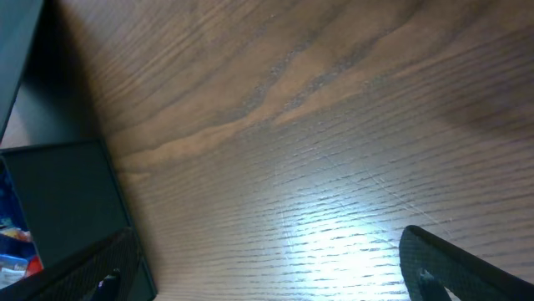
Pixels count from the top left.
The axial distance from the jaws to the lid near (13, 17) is 28.0 centimeters.
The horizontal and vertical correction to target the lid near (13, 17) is 29.8 centimeters to the left and 8.0 centimeters up.
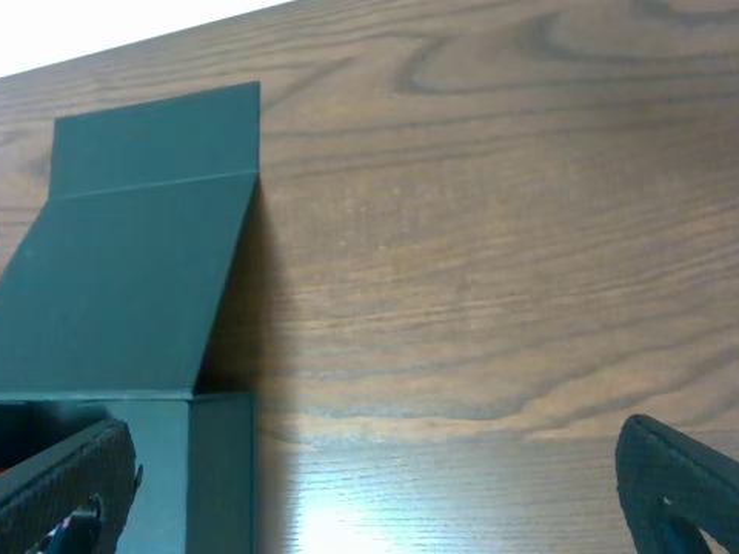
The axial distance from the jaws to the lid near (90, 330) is 20.7 centimeters.
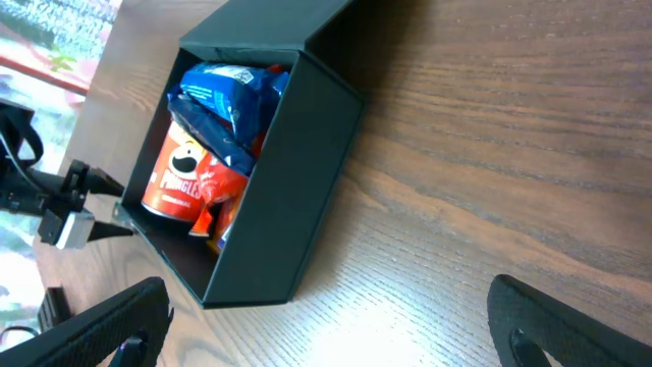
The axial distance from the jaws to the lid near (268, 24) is 21.4 centimeters.
